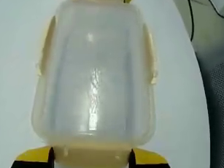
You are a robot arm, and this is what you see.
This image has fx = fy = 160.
camera depth of the container @ (93, 79): 189 millimeters
camera depth of pixel (180, 155): 197 millimeters
camera depth of pixel (37, 113): 171 millimeters
camera depth of pixel (118, 119): 179 millimeters
camera depth of pixel (90, 128): 169 millimeters
camera depth of pixel (33, 97): 192 millimeters
depth reading for pixel (82, 60): 195 millimeters
